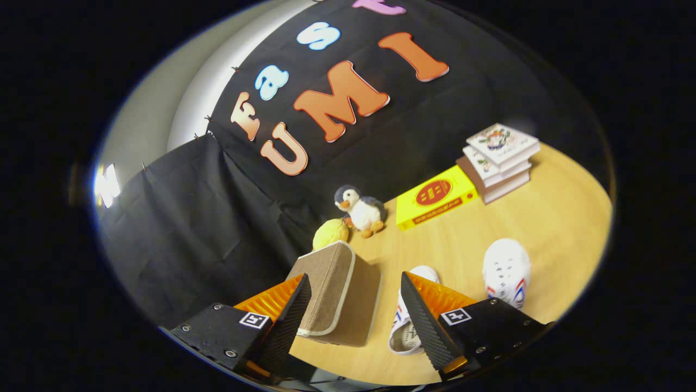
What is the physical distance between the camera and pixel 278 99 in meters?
0.71

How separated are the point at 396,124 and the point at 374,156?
200 mm

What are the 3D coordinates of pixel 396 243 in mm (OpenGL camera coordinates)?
(129, -138, -518)

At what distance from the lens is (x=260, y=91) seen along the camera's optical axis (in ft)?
2.29

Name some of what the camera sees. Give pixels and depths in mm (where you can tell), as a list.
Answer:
- wooden table (554, 228)
- plush penguin (360, 209): 640 mm
- white shoe (405, 322)
- brown fabric storage box (338, 294): 294 mm
- yellow ball (330, 233): 674 mm
- flat yellow box (435, 200): 501 mm

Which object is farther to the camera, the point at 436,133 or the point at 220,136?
the point at 220,136

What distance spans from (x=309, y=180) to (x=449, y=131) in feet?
2.58

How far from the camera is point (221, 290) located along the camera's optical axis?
0.64 m

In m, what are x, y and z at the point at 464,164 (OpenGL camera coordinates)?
(0.396, 0.161, -0.538)

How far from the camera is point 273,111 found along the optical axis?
0.77 metres

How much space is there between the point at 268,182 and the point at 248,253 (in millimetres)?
556

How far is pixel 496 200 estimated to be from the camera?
36.1cm

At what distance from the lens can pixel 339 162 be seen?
867mm

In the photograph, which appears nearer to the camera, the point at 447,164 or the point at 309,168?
the point at 447,164

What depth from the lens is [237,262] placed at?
0.83m

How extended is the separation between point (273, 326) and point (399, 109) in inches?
30.98

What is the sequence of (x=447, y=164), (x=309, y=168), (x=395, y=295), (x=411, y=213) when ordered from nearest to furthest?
1. (x=395, y=295)
2. (x=411, y=213)
3. (x=447, y=164)
4. (x=309, y=168)

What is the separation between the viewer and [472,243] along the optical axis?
0.33 m
